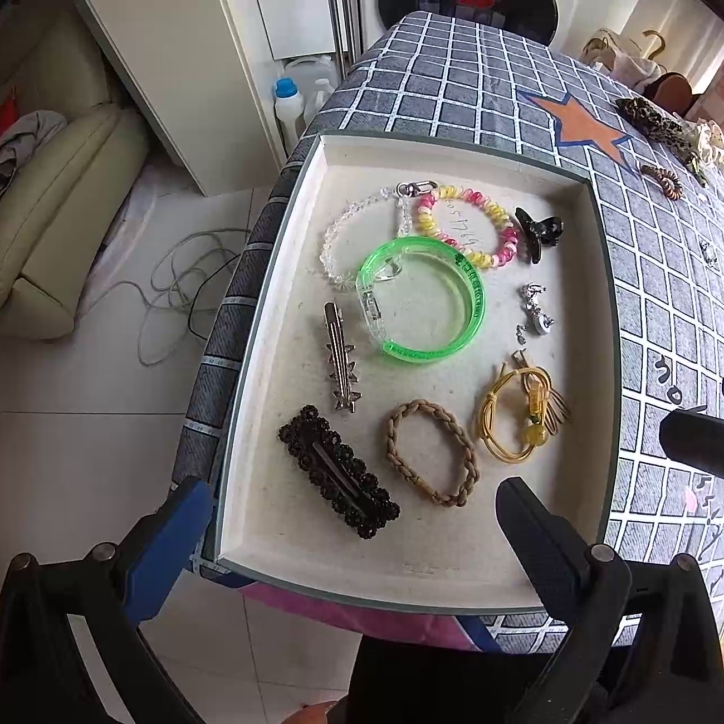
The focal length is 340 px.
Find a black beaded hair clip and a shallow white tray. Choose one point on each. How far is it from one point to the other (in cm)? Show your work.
Black beaded hair clip: at (342, 478), depth ~ 18.4 cm
Shallow white tray: at (438, 559), depth ~ 17.7 cm
Difference across the image ~ 7.4 cm
Depth difference = 18.4 - 17.7 = 0.7 cm
Distance = sqrt(difference across the image**2 + depth difference**2) = sqrt(7.4**2 + 0.7**2) = 7.4 cm
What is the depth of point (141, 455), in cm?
77.5
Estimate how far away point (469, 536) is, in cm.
17.8
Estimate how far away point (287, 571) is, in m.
0.168
